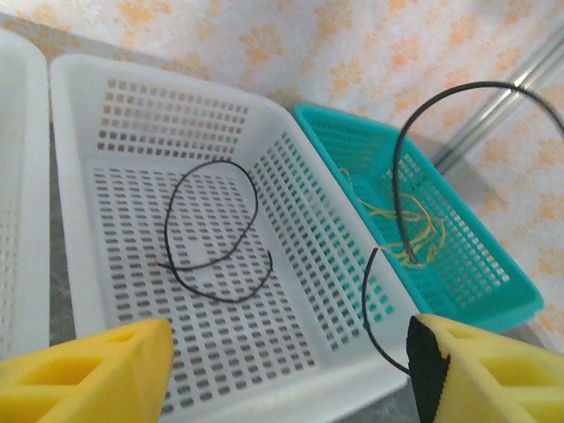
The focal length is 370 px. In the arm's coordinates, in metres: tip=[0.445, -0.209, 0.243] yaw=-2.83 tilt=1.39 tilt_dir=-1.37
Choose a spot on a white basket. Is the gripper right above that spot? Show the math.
White basket: at (287, 355)
Going straight down, the gripper lands: below the image
Gap right in the image ≈ 0.121 m
Gap up in the image ≈ 0.127 m
Image right, in the arm's axes = (cos(yaw), sin(yaw)) = (cos(-2.83), sin(-2.83)) = (-0.952, -0.307)
Image up, in the arm's axes = (-sin(yaw), cos(yaw)) = (0.307, -0.952)
Move = gap right × image right + gap up × image up = 0.121 × (-0.952, -0.307) + 0.127 × (0.307, -0.952) = (-0.076, -0.158) m
Target = tip + move = (0.445, -0.209) + (-0.076, -0.158) = (0.369, -0.367) m
Distance to move = √((-0.076)² + (-0.158)²) = 0.175 m
Lined up (within 0.02 m)? 0.175 ≥ 0.02, so no
